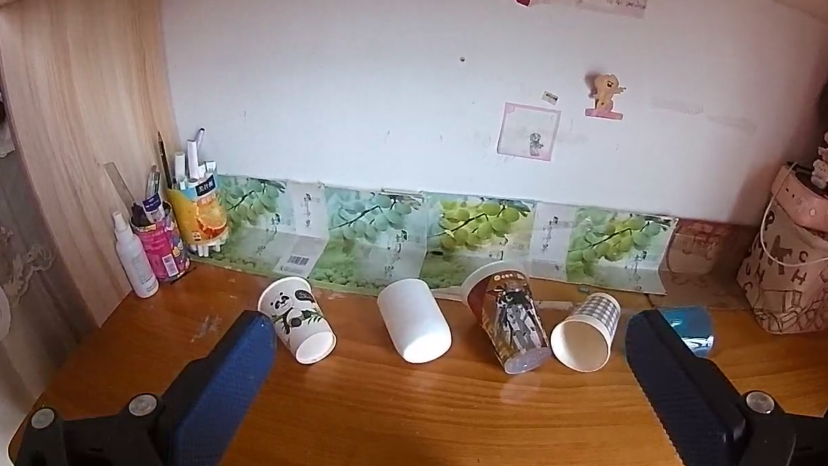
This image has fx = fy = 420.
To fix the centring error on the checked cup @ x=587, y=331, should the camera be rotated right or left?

right

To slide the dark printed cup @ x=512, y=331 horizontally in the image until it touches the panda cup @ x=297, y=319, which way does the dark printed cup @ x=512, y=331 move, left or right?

left

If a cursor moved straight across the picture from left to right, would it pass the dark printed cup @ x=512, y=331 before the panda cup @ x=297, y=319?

no

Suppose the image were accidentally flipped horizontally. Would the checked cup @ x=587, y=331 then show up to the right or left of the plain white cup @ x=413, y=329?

left

